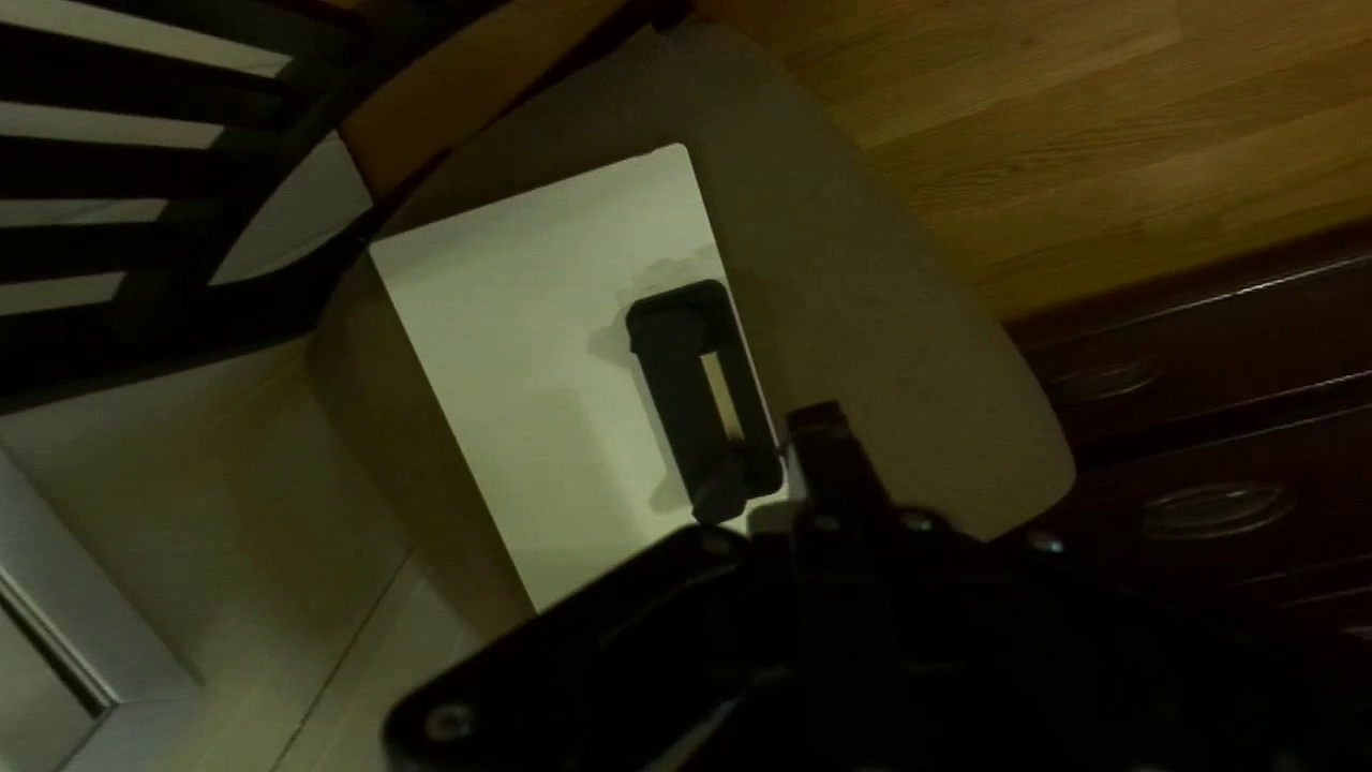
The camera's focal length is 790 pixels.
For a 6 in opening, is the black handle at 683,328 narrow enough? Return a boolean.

True

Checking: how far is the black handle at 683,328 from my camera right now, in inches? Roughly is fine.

Roughly 17 in.

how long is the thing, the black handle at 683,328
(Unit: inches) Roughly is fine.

Roughly 5 in.

